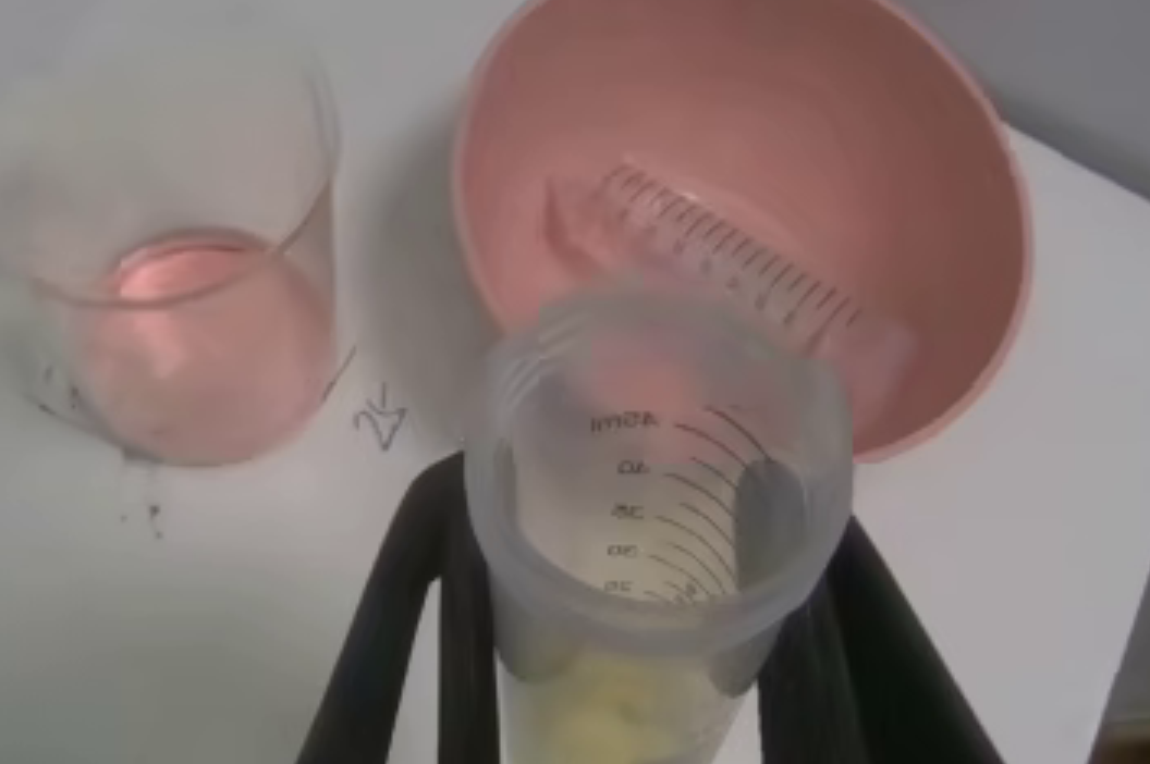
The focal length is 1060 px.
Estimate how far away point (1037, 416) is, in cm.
34.6
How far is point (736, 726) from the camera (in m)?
0.305
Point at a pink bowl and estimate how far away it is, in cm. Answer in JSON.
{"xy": [710, 66], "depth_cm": 30.7}
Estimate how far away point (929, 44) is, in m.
0.284
